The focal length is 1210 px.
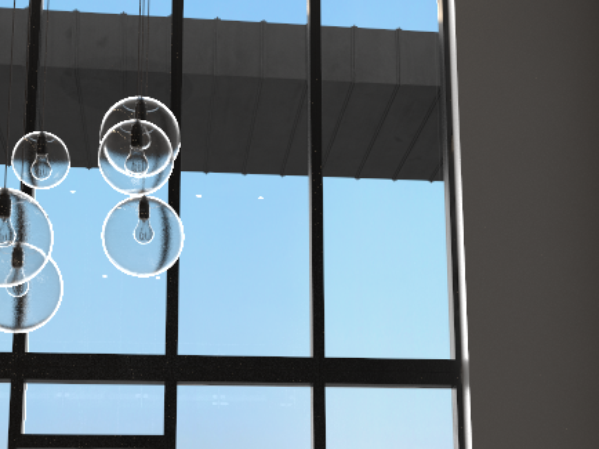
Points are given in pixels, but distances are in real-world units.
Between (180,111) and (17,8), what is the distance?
1.21 metres

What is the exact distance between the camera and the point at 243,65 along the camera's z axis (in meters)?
7.68

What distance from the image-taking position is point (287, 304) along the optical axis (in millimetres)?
7226

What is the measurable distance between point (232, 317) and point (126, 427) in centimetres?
90

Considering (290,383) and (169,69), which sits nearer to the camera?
(290,383)

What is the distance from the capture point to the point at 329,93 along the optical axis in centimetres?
769

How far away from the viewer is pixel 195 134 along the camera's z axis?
7.50 m

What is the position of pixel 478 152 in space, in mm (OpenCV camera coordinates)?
(1089, -431, 7385)

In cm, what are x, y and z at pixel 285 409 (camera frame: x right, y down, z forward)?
(-8, 109, 702)

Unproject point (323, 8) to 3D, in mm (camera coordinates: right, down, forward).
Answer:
(158, -1364, 7865)

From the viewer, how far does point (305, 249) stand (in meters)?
7.35

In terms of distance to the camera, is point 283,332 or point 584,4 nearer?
point 283,332

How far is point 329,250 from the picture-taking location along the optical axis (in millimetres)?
7363

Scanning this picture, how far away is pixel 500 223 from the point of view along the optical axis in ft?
23.8

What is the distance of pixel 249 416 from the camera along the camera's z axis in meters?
6.99

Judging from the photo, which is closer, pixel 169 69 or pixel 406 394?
pixel 406 394

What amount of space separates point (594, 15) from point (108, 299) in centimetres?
354

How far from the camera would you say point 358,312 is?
23.8 ft

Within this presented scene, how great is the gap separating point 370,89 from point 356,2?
0.60 meters

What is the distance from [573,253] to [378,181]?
127 cm

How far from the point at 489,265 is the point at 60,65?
2.88m
